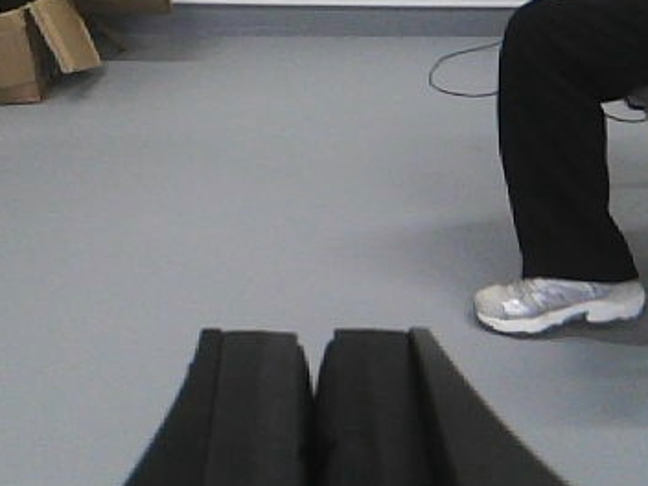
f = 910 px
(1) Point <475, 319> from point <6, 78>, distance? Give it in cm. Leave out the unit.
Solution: 140
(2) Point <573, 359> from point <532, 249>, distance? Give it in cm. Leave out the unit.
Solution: 20
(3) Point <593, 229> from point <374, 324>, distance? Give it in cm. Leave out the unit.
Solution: 41
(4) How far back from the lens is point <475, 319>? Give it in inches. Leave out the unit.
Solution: 65
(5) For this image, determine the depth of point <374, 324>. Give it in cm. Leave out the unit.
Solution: 163
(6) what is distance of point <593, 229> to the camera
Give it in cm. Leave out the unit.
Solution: 156
